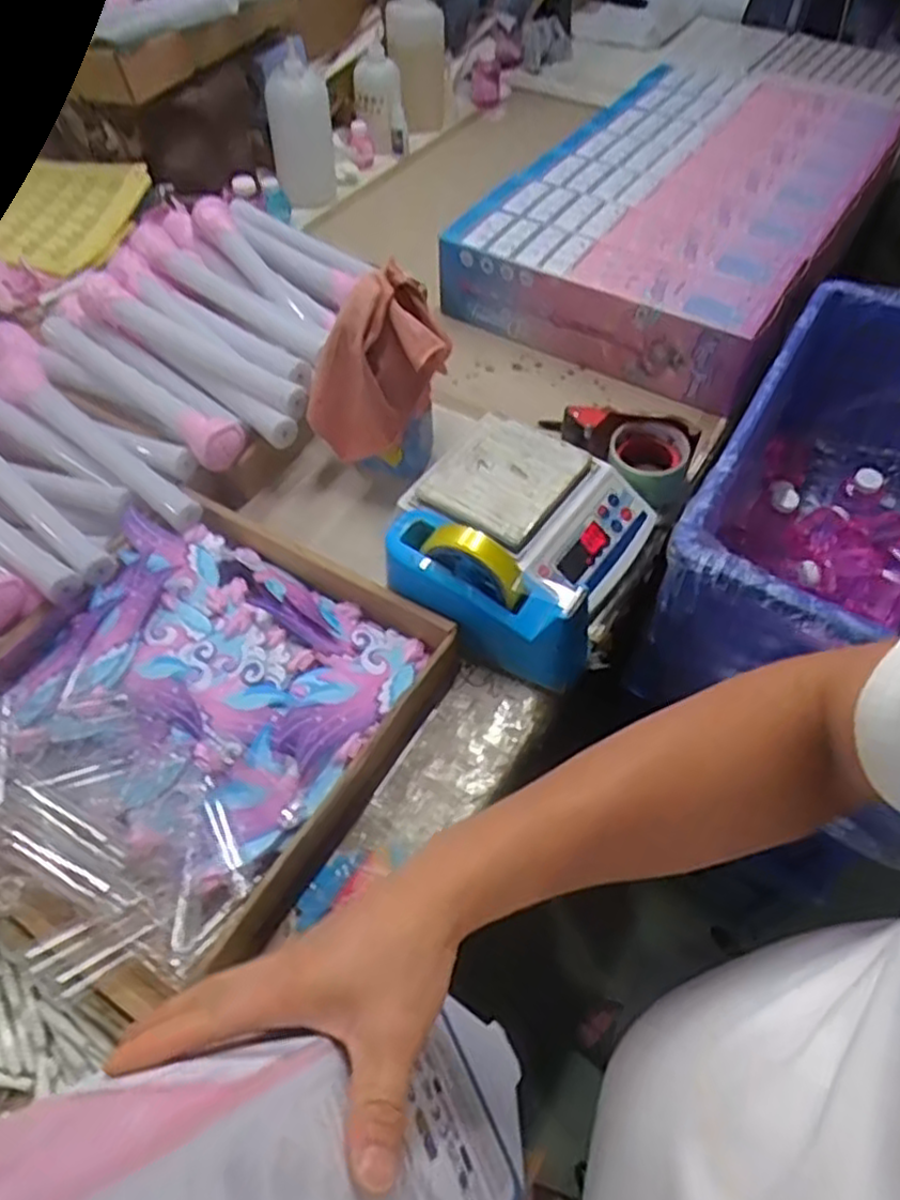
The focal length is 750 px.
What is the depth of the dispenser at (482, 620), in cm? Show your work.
Opposite edges: (384, 547), (587, 656)
True span ≈ 20.8 cm
Span in pixels = √((587 - 384)² + (656 - 547)²) = 230 px
Depth = focal length × true span / span in pixels = 750 × 20.8 / 230 = 67.8 cm
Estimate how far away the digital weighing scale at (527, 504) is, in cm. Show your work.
Opposite edges: (445, 450), (635, 560)
True span ≈ 22.4 cm
Span in pixels = √((635 - 445)² + (560 - 450)²) = 220 px
Depth = focal length × true span / span in pixels = 750 × 22.4 / 220 = 76.4 cm
